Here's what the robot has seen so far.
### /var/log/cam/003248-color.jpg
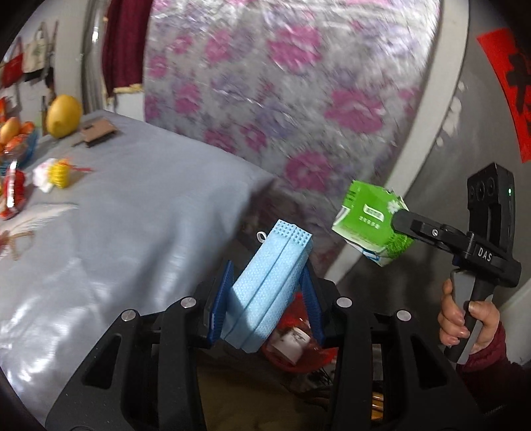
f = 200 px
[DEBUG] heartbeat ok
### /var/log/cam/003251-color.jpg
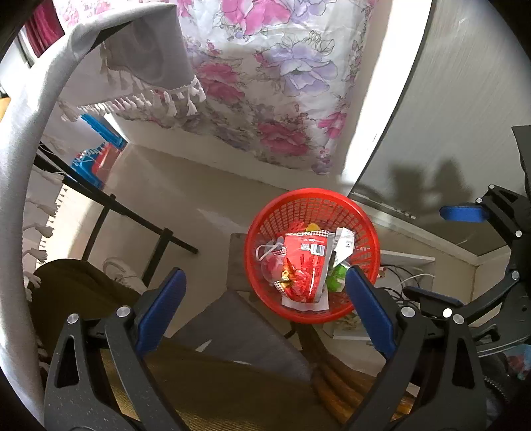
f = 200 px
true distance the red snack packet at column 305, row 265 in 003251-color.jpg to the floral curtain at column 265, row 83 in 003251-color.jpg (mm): 290
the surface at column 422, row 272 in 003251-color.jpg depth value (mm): 555
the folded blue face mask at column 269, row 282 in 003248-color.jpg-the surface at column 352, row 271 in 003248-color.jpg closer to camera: folded blue face mask at column 269, row 282 in 003248-color.jpg
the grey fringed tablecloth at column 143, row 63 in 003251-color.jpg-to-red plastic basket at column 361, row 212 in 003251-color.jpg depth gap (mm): 140
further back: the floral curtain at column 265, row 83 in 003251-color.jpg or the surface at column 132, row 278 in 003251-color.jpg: surface at column 132, row 278 in 003251-color.jpg
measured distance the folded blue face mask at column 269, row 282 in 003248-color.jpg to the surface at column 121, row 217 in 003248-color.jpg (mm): 207
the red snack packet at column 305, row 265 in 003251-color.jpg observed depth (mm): 282
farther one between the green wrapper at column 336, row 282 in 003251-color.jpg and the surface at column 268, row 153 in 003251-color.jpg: surface at column 268, row 153 in 003251-color.jpg
